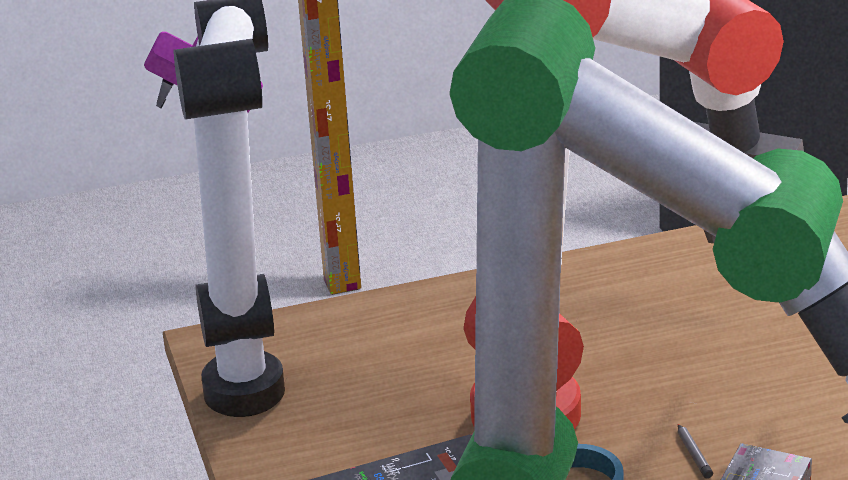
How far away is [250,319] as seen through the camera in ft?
7.531

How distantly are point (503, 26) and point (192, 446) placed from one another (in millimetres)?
2233

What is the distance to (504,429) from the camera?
1916 mm

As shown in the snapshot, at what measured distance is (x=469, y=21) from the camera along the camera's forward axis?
4.707m

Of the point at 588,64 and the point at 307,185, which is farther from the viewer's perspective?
the point at 307,185

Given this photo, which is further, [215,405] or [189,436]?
[189,436]

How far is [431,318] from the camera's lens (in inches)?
98.14

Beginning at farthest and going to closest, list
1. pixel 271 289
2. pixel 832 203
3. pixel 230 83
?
pixel 271 289 > pixel 230 83 > pixel 832 203

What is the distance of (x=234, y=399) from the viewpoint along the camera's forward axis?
2329mm

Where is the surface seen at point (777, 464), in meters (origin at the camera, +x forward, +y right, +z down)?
(2.175, 0.352, 0.223)

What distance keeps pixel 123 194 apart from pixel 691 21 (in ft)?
8.858

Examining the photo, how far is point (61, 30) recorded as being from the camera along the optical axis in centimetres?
448.2

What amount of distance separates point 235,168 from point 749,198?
1.793ft

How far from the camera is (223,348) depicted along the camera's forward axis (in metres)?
2.323

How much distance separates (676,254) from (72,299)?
1981 mm

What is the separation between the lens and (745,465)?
7.142 feet

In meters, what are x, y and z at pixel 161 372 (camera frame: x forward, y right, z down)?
(4.058, -0.487, 0.246)
